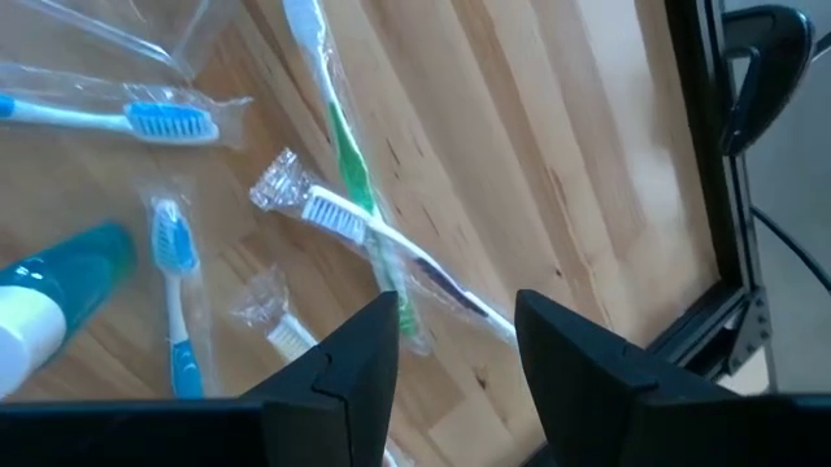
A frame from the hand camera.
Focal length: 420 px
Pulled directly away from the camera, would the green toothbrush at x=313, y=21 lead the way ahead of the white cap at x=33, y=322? yes
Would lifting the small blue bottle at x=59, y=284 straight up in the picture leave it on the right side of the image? no
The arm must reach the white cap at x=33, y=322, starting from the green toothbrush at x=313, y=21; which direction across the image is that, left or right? left
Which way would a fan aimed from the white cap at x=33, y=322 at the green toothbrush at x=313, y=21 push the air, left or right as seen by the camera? right
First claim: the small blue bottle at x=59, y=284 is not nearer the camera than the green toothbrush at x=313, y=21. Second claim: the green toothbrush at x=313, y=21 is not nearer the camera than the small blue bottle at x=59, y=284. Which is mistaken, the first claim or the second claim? the first claim
